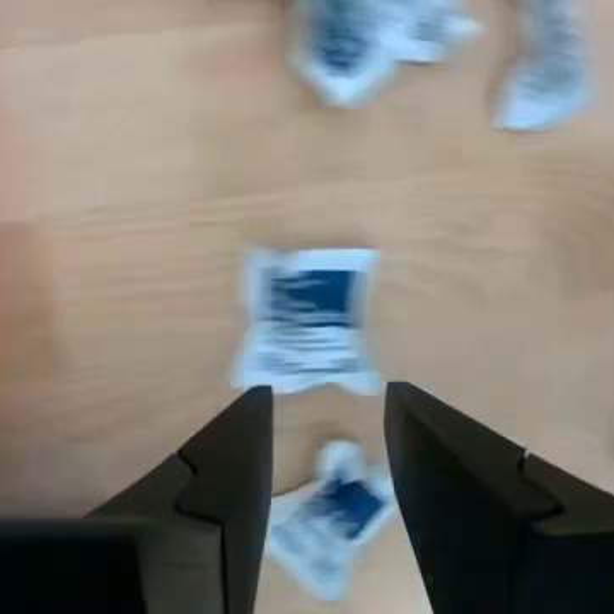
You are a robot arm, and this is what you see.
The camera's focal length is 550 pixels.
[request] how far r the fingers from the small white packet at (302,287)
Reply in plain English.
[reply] About 7.2 cm from the small white packet at (302,287).
